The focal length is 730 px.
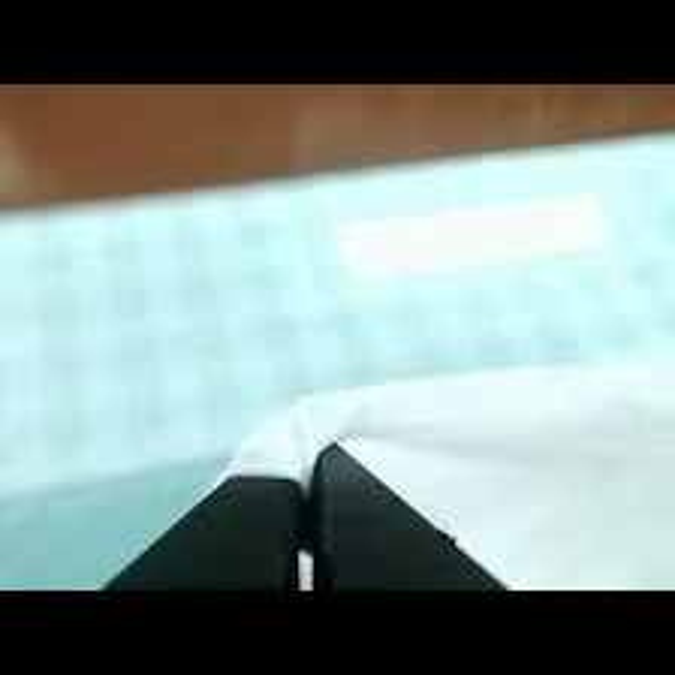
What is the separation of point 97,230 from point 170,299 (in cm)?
12.9

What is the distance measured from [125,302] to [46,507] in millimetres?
233

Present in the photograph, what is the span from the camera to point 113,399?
712 mm

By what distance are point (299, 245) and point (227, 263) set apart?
0.288 feet

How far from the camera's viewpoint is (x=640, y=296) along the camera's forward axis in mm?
848

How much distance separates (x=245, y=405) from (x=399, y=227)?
0.303m

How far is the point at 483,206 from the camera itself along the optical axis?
0.901 meters

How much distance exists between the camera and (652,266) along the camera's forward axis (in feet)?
2.862

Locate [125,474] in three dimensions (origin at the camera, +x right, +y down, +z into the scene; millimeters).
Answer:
(-176, 117, 672)

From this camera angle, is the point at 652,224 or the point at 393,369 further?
the point at 652,224

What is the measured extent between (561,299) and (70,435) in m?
0.555

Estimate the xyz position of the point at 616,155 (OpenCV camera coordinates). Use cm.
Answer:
(40.2, -25.9, 96.4)

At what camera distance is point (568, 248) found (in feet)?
2.874

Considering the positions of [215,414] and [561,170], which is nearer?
[215,414]

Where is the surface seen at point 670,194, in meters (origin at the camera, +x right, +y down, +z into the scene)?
(0.461, -0.201, 0.937)

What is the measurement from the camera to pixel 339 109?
957 mm

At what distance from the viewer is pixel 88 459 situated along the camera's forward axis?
2.218ft

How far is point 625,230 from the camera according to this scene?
35.33 inches

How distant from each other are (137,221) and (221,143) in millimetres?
159

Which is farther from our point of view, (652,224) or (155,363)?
(652,224)

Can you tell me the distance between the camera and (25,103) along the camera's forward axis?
904 mm
